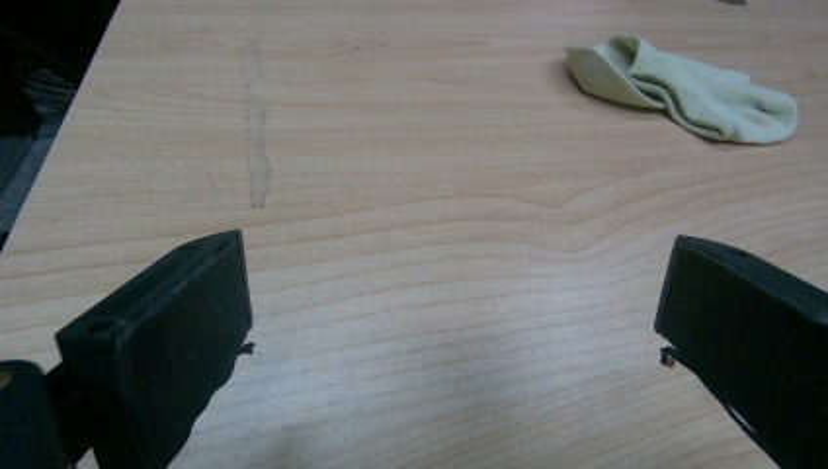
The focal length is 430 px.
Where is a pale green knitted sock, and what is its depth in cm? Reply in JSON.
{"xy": [725, 110], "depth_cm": 24.8}
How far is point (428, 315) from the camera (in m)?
0.140
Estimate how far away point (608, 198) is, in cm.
19.1
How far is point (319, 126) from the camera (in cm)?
20.8
